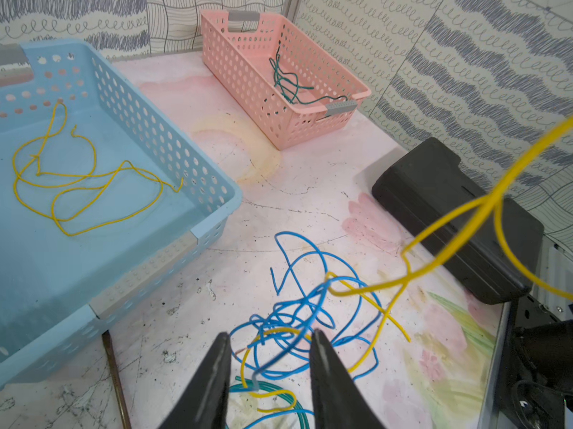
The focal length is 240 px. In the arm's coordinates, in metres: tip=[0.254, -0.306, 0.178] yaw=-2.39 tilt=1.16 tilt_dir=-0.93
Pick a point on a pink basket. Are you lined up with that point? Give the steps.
Pink basket: at (237, 54)
Spot straight below the gripper: (224, 385)
Gap right in the picture ≈ -0.039 m, after correcting for the viewing angle (in raw pixels, the point is right of the landing spot)
Gap up in the picture ≈ 0.417 m
Picture right, in the arm's axes = (cos(yaw), sin(yaw)) = (cos(-2.39), sin(-2.39)) = (-0.731, -0.683)
Picture up, in the arm's axes = (-sin(yaw), cos(yaw)) = (0.683, -0.731)
Move = gap right * picture right + gap up * picture up = -0.039 * (-0.731, -0.683) + 0.417 * (0.683, -0.731) = (0.313, -0.278) m
New position = tip + move = (0.254, -0.306) + (0.313, -0.278) = (0.567, -0.584) m
Distance to move = sqrt(0.313^2 + (-0.278)^2) = 0.419 m
Lined up (within 0.02 m)? 0.419 >= 0.02, so no
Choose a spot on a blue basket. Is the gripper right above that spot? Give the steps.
Blue basket: at (30, 289)
Spot straight below the gripper: (224, 385)
Gap right in the picture ≈ -0.180 m
Gap up in the picture ≈ 0.061 m
Picture right, in the arm's axes = (cos(yaw), sin(yaw)) = (cos(-2.39), sin(-2.39)) = (-0.731, -0.683)
Picture up, in the arm's axes = (-sin(yaw), cos(yaw)) = (0.683, -0.731)
Move = gap right * picture right + gap up * picture up = -0.180 * (-0.731, -0.683) + 0.061 * (0.683, -0.731) = (0.173, 0.078) m
New position = tip + move = (0.254, -0.306) + (0.173, 0.078) = (0.427, -0.228) m
Distance to move = sqrt(0.173^2 + 0.078^2) = 0.190 m
Lined up (within 0.02 m)? 0.190 >= 0.02, so no
